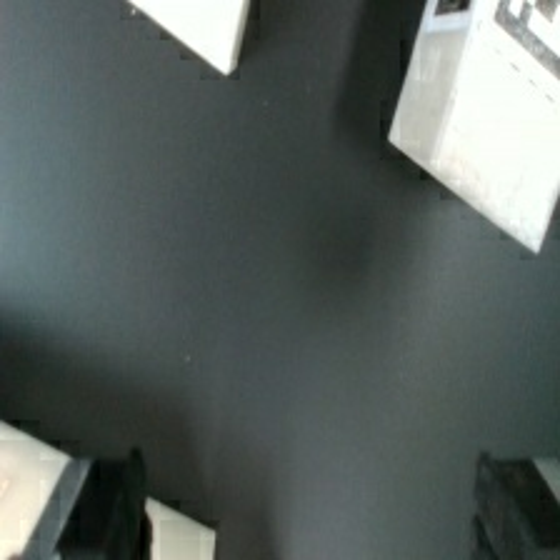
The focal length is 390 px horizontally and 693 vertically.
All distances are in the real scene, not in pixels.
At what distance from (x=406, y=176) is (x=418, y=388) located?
0.042m

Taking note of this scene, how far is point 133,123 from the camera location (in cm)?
11.4

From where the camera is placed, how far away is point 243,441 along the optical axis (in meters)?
0.133

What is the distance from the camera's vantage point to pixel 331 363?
13.0 centimetres

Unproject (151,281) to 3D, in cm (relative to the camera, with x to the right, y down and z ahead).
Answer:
(-4.1, 0.1, 12.2)

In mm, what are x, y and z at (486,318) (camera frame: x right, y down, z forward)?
(67, 8, 131)

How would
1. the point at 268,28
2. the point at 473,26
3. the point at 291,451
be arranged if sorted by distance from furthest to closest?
the point at 291,451 → the point at 268,28 → the point at 473,26

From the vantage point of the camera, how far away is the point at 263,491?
13.7 cm

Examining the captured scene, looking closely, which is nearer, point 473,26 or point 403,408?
point 473,26

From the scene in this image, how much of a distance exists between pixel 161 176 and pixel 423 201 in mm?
80

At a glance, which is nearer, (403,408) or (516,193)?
(516,193)

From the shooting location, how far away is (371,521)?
141mm

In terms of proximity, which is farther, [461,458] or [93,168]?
[461,458]

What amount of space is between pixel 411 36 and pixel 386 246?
0.036 m

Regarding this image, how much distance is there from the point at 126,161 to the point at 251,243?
3.9 cm

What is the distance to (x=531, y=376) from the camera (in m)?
0.136

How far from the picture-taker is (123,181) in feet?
0.381

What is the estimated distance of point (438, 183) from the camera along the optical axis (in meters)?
0.122

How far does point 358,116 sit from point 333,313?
0.036 m

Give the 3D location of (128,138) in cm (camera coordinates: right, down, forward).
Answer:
(-4.5, -2.2, 11.4)

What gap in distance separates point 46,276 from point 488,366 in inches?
5.61

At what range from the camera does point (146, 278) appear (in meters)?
0.121

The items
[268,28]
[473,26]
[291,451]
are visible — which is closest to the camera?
[473,26]
